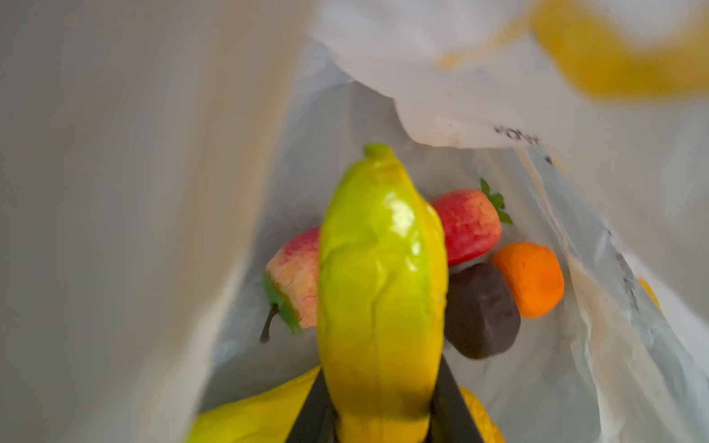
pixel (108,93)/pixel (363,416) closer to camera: Pixel (363,416)
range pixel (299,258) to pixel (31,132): 162mm
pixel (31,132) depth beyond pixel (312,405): 106mm
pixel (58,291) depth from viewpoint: 176mm
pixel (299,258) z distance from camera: 184mm
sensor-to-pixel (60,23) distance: 196mm
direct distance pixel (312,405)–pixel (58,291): 176mm
